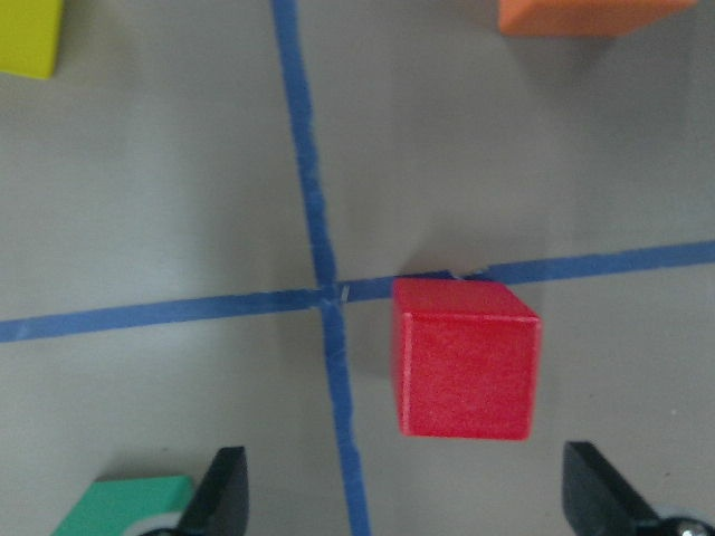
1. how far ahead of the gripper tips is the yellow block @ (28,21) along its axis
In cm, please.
7.1 centimeters
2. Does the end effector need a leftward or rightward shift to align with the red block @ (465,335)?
right
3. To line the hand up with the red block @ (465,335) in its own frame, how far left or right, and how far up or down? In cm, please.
right: 2.7 centimeters, up: 2.8 centimeters
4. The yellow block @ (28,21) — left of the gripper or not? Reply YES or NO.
YES
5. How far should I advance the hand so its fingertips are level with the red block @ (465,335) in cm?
4.0 centimeters
